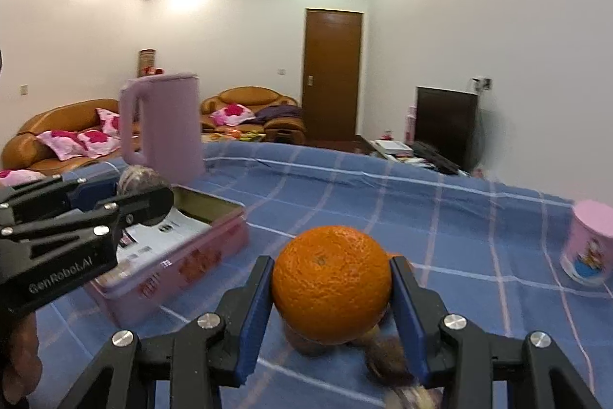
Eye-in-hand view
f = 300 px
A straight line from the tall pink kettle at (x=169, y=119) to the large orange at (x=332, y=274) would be 52.2 centimeters long.
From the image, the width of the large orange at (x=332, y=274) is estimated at 4.2 centimeters.
